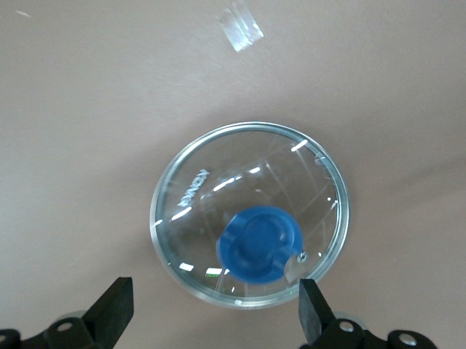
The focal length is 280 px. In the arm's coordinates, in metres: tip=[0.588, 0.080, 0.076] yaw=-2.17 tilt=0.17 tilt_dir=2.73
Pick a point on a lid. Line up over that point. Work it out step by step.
Lid: at (220, 241)
Where the gripper would land: (219, 247)
Offset right in the picture ~ 0.002 m
Offset up in the picture ~ 0.004 m
Picture right, in the arm's axes = (cos(yaw), sin(yaw)) = (cos(-2.17), sin(-2.17)) = (-0.564, -0.826)
Picture up, in the arm's axes = (-sin(yaw), cos(yaw)) = (0.826, -0.564)
Move = offset right * picture right + offset up * picture up = 0.002 * (-0.564, -0.826) + 0.004 * (0.826, -0.564) = (0.002, -0.004) m
New position = tip + move = (0.588, 0.080) + (0.002, -0.004) = (0.590, 0.076) m
Distance to move = sqrt(0.002**2 + (-0.004)**2) = 0.004 m
Lined up to begin with (within 0.02 m)? 0.004 < 0.02, so yes
